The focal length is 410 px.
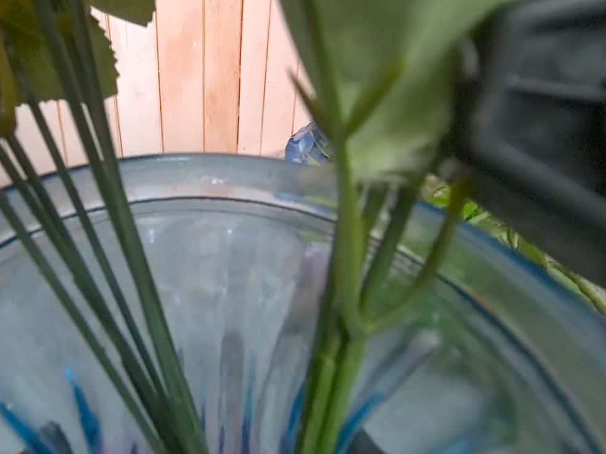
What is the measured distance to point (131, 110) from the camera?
495mm

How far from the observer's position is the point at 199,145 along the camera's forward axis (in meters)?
0.590

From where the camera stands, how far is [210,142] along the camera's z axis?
60.1cm

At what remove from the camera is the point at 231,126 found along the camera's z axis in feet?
2.031

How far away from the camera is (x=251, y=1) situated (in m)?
0.560

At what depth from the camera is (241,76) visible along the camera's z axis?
597mm
